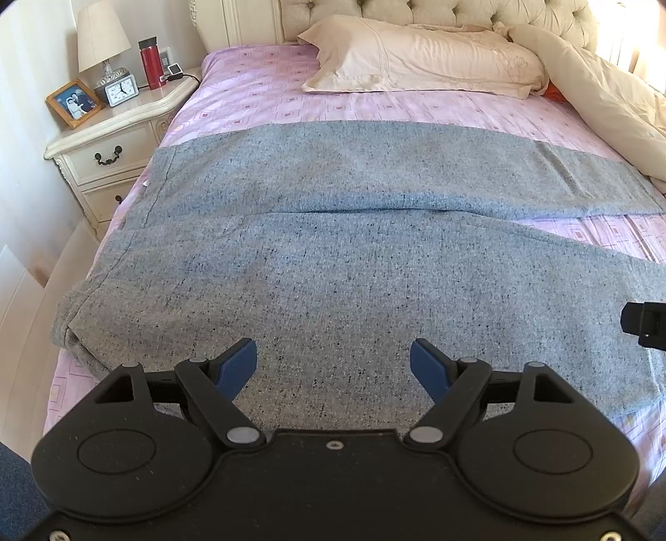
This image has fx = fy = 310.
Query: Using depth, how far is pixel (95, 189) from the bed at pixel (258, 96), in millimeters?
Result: 690 mm.
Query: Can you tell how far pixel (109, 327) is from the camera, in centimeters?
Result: 20 cm.
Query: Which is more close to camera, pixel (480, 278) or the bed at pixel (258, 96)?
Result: Pixel (480, 278).
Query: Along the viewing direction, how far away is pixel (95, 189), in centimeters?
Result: 77 cm.
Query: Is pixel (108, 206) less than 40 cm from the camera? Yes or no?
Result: No.
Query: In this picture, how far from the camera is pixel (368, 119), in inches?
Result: 16 in.
